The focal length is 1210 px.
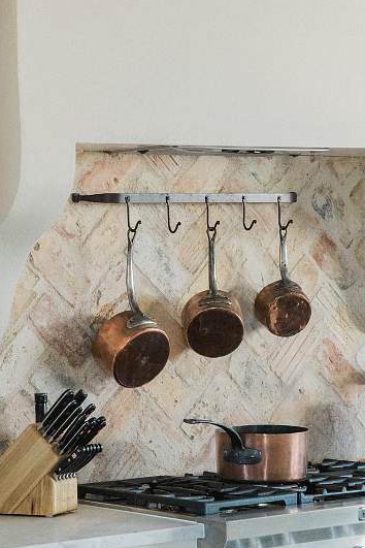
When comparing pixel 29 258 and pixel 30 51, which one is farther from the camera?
pixel 29 258

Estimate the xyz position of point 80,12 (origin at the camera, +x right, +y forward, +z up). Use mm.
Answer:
(-233, 2765, 599)

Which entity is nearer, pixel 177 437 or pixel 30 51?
pixel 30 51

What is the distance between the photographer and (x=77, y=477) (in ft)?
10.6

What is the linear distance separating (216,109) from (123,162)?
0.46 metres

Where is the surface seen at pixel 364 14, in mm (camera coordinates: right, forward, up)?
(482, 3194, 685)

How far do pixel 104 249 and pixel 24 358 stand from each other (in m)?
0.38

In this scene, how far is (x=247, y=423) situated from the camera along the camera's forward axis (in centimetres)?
358

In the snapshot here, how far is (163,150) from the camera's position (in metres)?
3.22

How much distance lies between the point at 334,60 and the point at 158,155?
58 cm

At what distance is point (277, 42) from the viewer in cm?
306

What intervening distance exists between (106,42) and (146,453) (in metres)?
1.20

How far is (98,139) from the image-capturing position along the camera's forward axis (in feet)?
9.22

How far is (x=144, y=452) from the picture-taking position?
133 inches

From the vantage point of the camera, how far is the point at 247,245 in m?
3.58

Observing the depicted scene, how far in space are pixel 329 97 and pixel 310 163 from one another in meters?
0.59

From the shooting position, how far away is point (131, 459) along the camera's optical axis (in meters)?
3.36

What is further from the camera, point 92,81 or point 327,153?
point 327,153

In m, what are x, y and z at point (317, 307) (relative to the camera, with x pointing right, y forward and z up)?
(0.41, 3.73, -0.10)

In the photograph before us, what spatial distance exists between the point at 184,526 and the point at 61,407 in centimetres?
45

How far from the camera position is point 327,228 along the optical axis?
3756 millimetres
